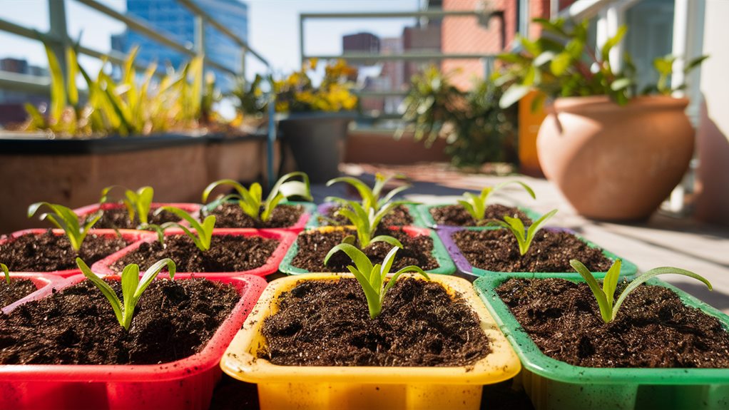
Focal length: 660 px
Length of the green seedling tray @ (483, 272)? 108 mm
hey which is further back, the green sprout @ (611, 284) or the green seedling tray @ (483, 272) the green seedling tray
